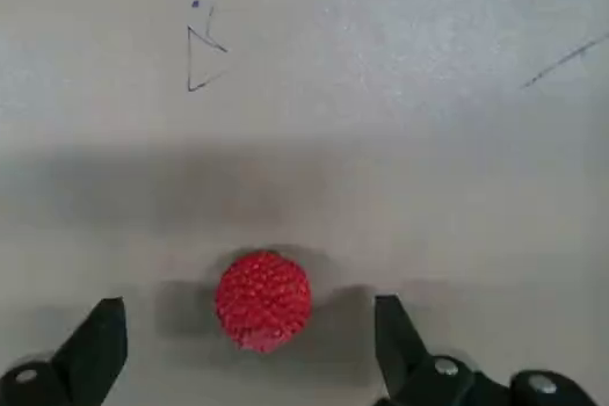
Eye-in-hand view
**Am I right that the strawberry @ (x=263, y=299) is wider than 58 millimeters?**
nope

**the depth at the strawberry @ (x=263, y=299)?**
14.2 centimeters

